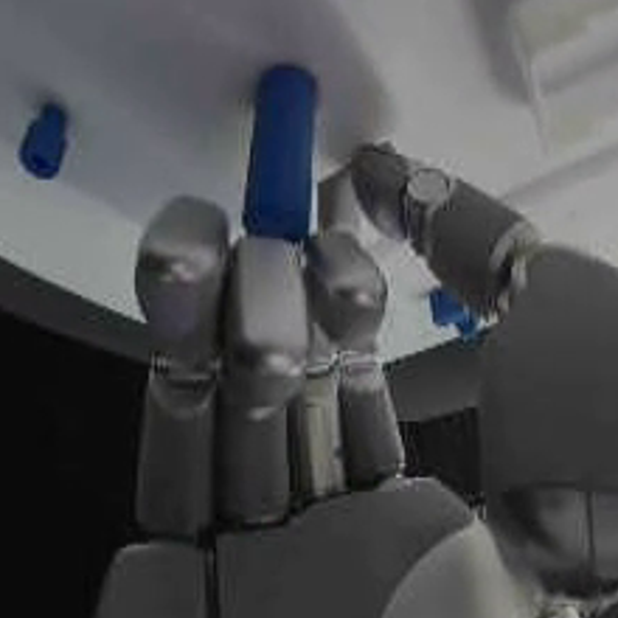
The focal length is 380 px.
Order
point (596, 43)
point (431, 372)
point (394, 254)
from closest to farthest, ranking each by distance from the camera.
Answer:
point (596, 43) → point (394, 254) → point (431, 372)

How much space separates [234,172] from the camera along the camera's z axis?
13.3 centimetres

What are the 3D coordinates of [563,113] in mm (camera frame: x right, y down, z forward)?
(86, -55, 103)

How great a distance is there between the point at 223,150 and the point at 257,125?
34mm

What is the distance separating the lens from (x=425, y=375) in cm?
45.2

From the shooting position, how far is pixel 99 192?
139mm

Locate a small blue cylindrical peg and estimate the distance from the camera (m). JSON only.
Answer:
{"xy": [279, 150], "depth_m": 0.088}

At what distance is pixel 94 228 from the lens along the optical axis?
178mm

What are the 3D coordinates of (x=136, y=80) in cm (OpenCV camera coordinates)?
(-5.5, -5.2, 10.2)

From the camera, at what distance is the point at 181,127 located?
0.12 metres

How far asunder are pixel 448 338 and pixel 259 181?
0.908 feet

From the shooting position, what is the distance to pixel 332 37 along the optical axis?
9.3 centimetres

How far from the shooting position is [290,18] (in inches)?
3.48

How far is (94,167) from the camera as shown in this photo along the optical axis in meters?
0.13

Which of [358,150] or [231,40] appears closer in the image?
[231,40]

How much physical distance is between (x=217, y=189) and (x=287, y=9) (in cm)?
6.5

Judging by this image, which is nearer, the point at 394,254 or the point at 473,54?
the point at 473,54

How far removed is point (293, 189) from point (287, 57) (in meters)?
0.04
